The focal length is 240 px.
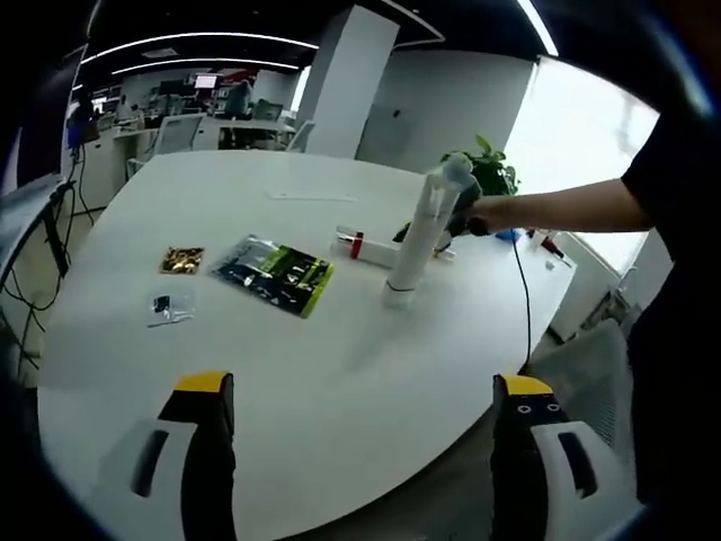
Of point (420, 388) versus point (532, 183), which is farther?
point (532, 183)

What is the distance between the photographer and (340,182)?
0.78 metres

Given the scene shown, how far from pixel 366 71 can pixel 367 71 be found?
0.02 metres

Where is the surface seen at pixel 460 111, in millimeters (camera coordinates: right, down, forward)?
(1151, -1943, 2259)

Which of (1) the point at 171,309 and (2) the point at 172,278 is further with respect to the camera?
(2) the point at 172,278

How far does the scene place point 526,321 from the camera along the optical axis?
416mm

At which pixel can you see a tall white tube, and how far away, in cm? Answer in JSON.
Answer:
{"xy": [411, 239], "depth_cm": 27.9}

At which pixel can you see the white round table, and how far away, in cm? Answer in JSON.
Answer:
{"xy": [338, 372], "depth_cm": 23.1}

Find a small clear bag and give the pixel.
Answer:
(168, 306)

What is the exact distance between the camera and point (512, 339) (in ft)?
1.16

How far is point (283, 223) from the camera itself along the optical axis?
0.44 metres

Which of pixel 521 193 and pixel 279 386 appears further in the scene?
pixel 521 193

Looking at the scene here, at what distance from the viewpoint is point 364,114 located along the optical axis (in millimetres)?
2666

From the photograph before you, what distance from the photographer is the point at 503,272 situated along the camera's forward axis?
0.58m

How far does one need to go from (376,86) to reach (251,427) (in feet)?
11.29

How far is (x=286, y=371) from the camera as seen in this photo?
8.39 inches

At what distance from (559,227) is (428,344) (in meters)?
0.28

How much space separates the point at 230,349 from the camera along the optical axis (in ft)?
0.68

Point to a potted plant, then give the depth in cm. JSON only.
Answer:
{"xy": [488, 168], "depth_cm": 87.6}

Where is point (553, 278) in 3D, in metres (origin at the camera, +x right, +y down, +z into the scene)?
(0.745, 0.032, 0.729)

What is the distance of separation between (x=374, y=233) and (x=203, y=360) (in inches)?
16.21

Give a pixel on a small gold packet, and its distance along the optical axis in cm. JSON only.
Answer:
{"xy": [180, 259], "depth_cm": 27.4}
